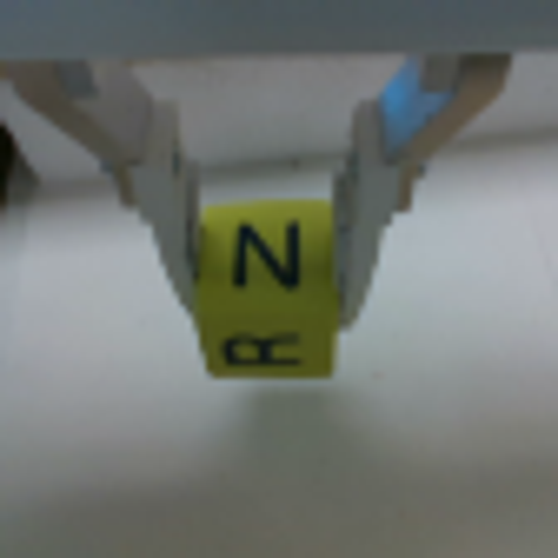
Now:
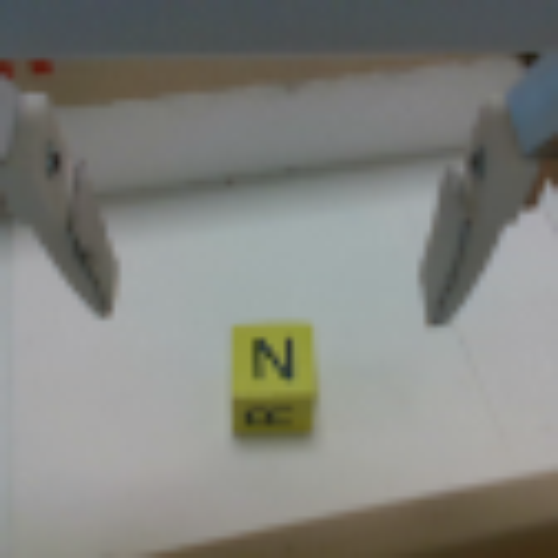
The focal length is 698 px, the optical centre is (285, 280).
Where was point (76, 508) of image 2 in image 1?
out of view
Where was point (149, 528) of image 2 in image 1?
out of view
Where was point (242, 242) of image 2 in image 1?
hidden
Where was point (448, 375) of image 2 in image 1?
out of view
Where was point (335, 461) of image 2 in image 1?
out of view
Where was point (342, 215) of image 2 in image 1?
[448, 217]
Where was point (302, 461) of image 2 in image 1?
out of view
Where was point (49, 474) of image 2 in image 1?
out of view
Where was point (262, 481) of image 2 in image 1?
out of view
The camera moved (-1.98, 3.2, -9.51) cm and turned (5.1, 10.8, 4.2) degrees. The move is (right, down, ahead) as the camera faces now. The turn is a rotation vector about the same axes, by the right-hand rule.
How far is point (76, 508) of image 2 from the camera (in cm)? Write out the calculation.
Match in image 1: out of view, so can't triangulate
Depth ≈ 27.7 cm
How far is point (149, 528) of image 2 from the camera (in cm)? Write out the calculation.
Match in image 1: out of view, so can't triangulate
Depth ≈ 27.4 cm
